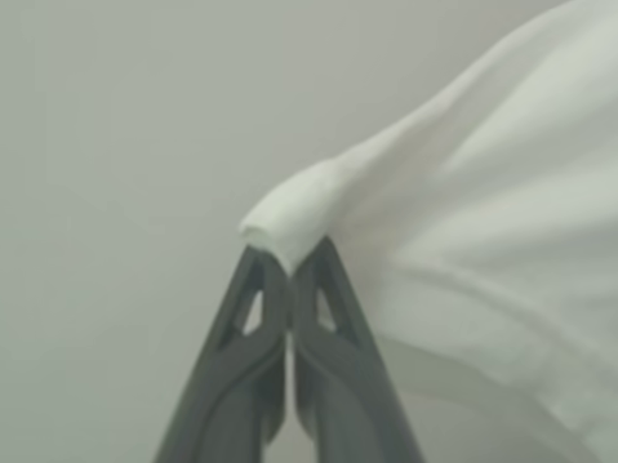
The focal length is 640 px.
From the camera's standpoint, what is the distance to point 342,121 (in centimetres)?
50.4

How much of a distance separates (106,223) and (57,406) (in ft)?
0.542

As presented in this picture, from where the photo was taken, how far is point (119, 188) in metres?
0.493

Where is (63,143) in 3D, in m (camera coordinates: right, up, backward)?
(-0.187, 0.067, -0.479)

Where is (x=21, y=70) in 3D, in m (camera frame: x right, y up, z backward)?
(-0.212, 0.119, -0.459)

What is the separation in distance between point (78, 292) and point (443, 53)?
1.150 feet

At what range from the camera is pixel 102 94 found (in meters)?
0.474

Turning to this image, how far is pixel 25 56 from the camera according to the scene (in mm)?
457

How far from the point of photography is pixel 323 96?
499mm

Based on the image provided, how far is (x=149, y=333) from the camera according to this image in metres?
0.525

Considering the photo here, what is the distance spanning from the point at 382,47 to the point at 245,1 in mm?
112

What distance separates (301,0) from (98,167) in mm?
202

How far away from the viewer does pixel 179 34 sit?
469 mm

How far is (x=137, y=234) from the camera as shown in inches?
19.77

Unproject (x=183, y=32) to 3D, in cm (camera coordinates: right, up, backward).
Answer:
(-9.5, 15.0, -47.0)

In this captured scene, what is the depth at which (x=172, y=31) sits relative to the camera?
46.8 centimetres
